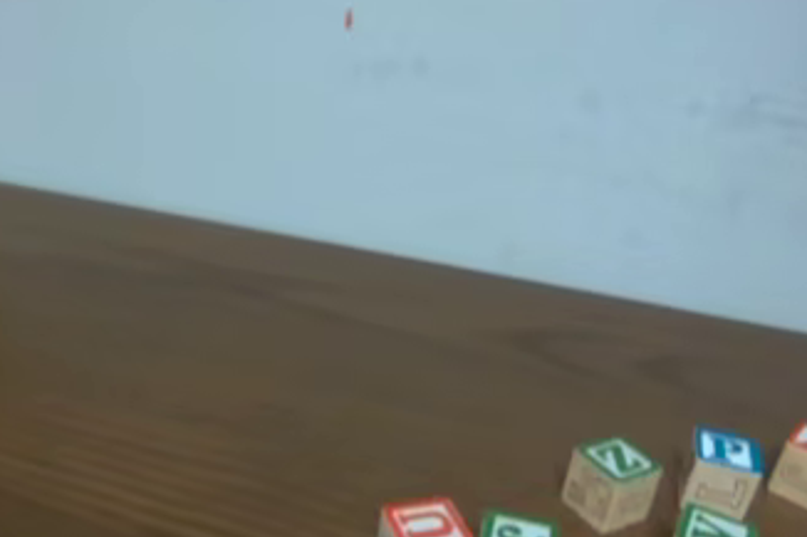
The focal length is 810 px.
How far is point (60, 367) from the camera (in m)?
0.451
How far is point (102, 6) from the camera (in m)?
0.611
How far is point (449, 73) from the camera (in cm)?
56.4
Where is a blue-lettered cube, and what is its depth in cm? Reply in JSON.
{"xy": [726, 476], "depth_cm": 37.4}
